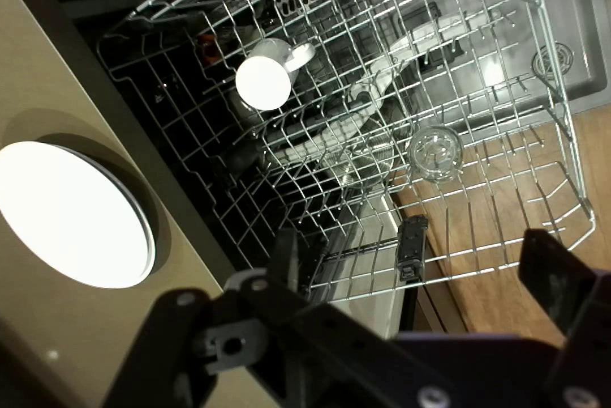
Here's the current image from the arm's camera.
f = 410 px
For the white cylindrical ceramic mug, the width is 7.2 centimetres.
In the real world, the longest dimension of the white cylindrical ceramic mug is about 11.6 centimetres.
Checking the dishwasher rack against the white cylindrical ceramic mug, the farther from the camera turns out to be the dishwasher rack.
